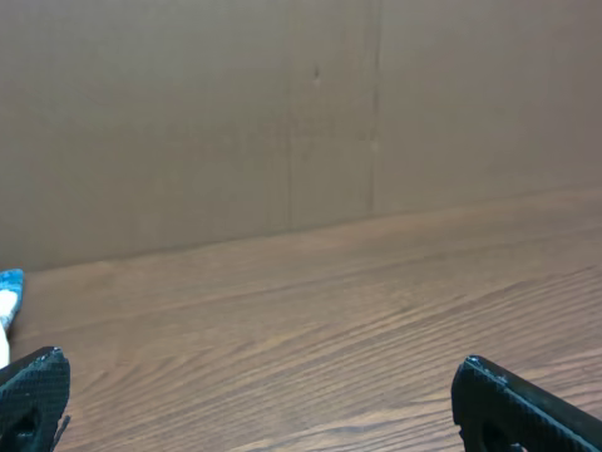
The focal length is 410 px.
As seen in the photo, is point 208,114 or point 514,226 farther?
point 514,226

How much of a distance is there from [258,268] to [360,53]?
13.60 inches

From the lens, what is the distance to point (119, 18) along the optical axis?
1.579ft

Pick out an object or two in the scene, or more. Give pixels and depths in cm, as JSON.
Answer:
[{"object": "brown cardboard wall", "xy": [237, 113], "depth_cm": 57.5}]

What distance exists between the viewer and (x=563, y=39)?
2.366 ft

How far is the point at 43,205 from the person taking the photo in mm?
529

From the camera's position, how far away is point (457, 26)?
2.114 feet

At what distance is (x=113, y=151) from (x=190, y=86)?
0.137 metres

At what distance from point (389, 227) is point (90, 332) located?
46.3 cm

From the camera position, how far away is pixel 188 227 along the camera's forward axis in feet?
2.009

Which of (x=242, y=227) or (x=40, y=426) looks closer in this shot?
(x=40, y=426)

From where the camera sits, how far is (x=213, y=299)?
0.487 meters

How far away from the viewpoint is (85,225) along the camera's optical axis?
558 mm

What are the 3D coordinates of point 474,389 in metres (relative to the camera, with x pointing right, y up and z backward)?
(0.037, -0.035, -0.091)

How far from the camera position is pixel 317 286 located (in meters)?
0.514

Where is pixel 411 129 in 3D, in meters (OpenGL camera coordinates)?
(0.179, 0.157, -0.683)

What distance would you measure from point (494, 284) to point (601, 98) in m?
0.527
